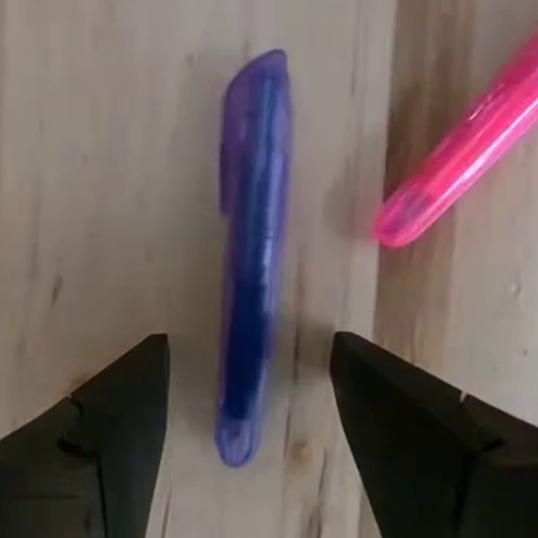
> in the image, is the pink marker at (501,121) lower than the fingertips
No.
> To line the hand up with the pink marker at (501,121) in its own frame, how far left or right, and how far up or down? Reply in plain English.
Go 50 millimetres right and 49 millimetres up.
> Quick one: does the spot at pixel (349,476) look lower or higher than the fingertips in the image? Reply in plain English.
The spot at pixel (349,476) is lower in the image.
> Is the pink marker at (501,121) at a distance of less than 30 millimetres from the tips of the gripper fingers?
no
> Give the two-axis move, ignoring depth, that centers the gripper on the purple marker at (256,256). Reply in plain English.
I'd say 1 millimetre left and 21 millimetres up.
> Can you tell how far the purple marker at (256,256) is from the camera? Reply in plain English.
Close to 105 millimetres.
